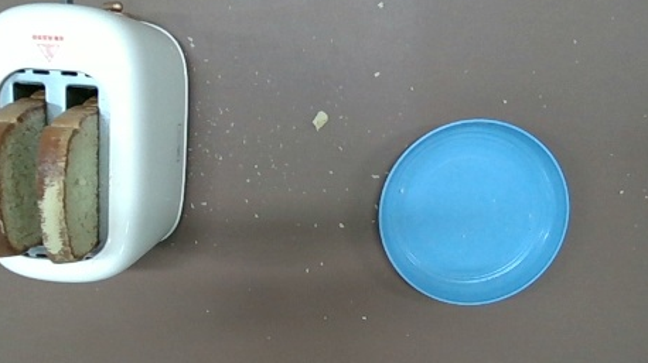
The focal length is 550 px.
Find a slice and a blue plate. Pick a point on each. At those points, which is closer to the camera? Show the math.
Slice: at (2, 140), depth ≈ 36.3 cm
Blue plate: at (474, 209), depth ≈ 58.6 cm
Comparison: 36.3 < 58.6
Closer to the camera: slice
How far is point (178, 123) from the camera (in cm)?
53.7
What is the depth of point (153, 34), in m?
0.49
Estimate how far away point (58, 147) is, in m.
0.36
